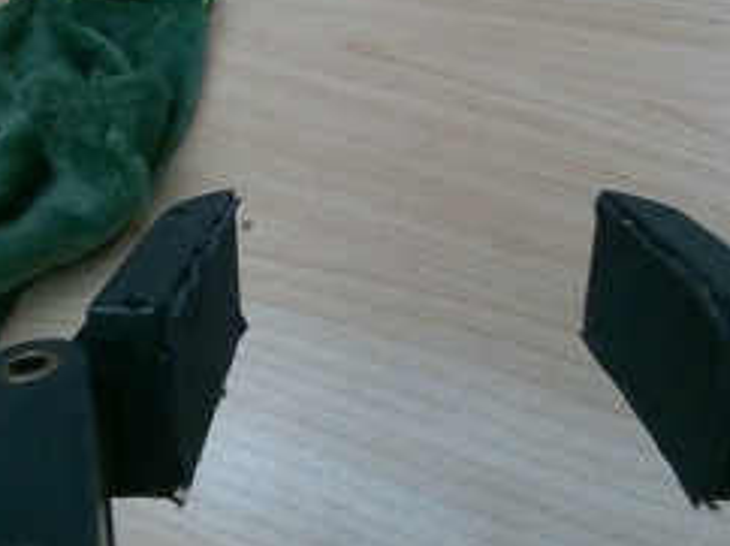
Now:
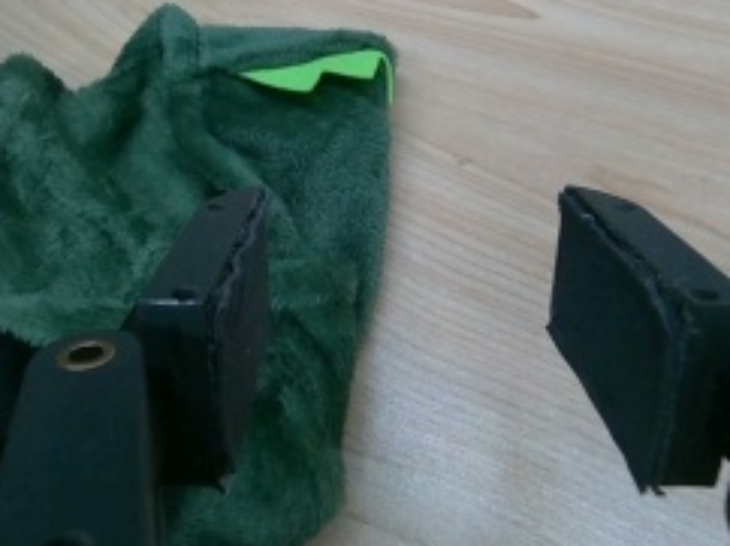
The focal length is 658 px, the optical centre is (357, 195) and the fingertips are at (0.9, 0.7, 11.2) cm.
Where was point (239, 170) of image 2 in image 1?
[93, 34]
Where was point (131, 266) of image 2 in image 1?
[13, 100]
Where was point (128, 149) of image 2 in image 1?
[19, 51]
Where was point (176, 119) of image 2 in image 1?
[51, 14]
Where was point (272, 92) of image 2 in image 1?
out of view
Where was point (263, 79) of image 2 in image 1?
out of view
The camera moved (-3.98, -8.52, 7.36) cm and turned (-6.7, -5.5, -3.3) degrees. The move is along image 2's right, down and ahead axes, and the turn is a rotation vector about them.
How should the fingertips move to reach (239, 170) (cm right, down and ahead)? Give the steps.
Match in image 1: (93, 34)
Lens distortion: small
Without the rotation = (93, 34) rotated by (6.7, 5.5, 3.3) degrees = (167, -57)
Parallax in y = -57 − 170 = -227 px
Pixels from centre = -57 − 195 = -252 px
Depth = (focal length × move down − pixels from centre × move ahead) ÷ parallax = (658 × (-8.52) − (-252) × 7.36) ÷ (-227) = (-5606.16 − (-1854.72)) ÷ (-227) = -3751.44 ÷ (-227) = 16.5 cm
Right of the camera = (x − centre x) × depth ÷ focal length = (239 − 357) × 16.5 ÷ 658 = -3.0 cm
Down from the camera = (y − centre y) × depth ÷ focal length = (170 − 195) × 16.5 ÷ 658 = -0.6 cm
Offset = (right, down, depth) − fingertips = (-3.0, -0.6, 16.5) − (0.9, 0.7, 11.2) = (-3.9, -1.3, 5.3) cm
Would the fingertips close on that exact spot? no
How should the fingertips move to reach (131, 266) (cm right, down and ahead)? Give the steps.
Match in image 1: (13, 100)
Lens distortion: small
Without the rotation = (13, 100) rotated by (6.7, 5.5, 3.3) degrees = (90, 8)
Parallax in y = 8 − 266 = -258 px
Pixels from centre = 8 − 195 = -187 px
Depth = (focal length × move down − pixels from centre × move ahead) ÷ parallax = (658 × (-8.52) − (-187) × 7.36) ÷ (-258) = (-5606.16 − (-1376.32)) ÷ (-258) = -4229.84 ÷ (-258) = 16.4 cm
Right of the camera = (x − centre x) × depth ÷ focal length = (131 − 357) × 16.4 ÷ 658 = -5.6 cm
Down from the camera = (y − centre y) × depth ÷ focal length = (266 − 195) × 16.4 ÷ 658 = 1.8 cm
Offset = (right, down, depth) − fingertips = (-5.6, 1.8, 16.4) − (0.9, 0.7, 11.2) = (-6.5, 1.1, 5.2) cm
Would the fingertips close on that exact spot? no
